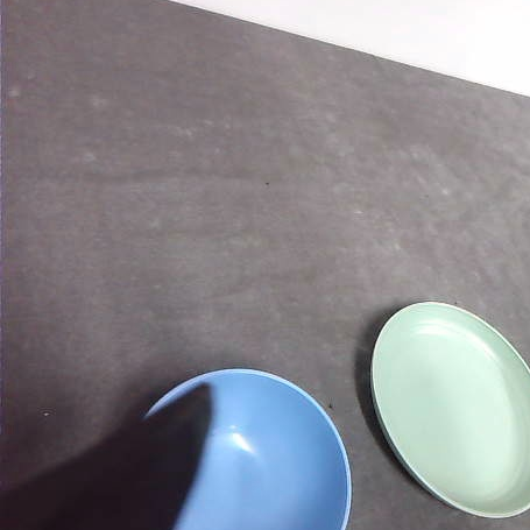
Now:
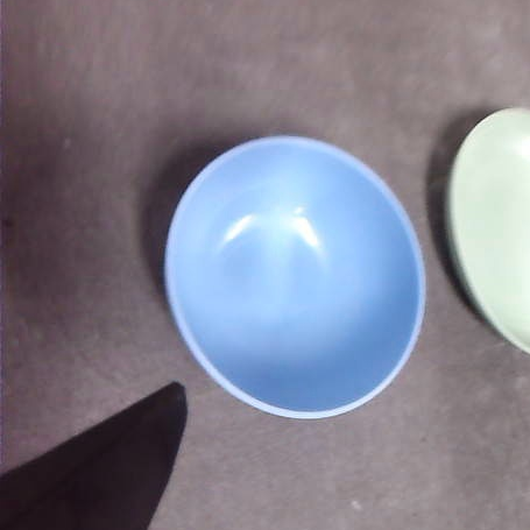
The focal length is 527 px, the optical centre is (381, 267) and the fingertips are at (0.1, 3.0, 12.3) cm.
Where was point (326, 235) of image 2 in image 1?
[262, 445]
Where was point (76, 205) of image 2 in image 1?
[52, 464]
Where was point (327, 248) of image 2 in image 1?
[265, 456]
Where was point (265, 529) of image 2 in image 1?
out of view
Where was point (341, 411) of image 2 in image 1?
out of view
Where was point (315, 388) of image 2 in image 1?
out of view
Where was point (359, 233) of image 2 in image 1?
[290, 436]
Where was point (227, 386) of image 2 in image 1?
out of view
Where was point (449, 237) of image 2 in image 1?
[381, 424]
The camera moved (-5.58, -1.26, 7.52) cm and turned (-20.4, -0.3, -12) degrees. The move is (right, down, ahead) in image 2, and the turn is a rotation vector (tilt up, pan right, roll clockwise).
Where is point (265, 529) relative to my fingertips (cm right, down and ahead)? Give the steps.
In image 1: out of view, so can't triangulate
Estimated depth ≈ 27.5 cm
Right of the camera = (x - centre x) * depth / focal length = (265 - 381) * 27.5 / 527 = -6.1 cm
Down from the camera = (y - centre y) * depth / focal length = (529 - 267) * 27.5 / 527 = 13.7 cm
Offset = (right, down, depth) - fingertips = (-6.1, 13.7, 27.5) - (0.1, 3.0, 12.3) = (-6.2, 10.7, 15.2) cm
Would closing now pinch that exact spot? no
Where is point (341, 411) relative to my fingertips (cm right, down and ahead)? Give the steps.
In image 1: out of view, so can't triangulate
Estimated depth ≈ 25.9 cm
Right of the camera = (x - centre x) * depth / focal length = (341 - 381) * 25.9 / 527 = -2.0 cm
Down from the camera = (y - centre y) * depth / focal length = (411 - 267) * 25.9 / 527 = 7.1 cm
Offset = (right, down, depth) - fingertips = (-2.0, 7.1, 25.9) - (0.1, 3.0, 12.3) = (-2.1, 4.1, 13.6) cm
Would closing now pinch that exact spot? no
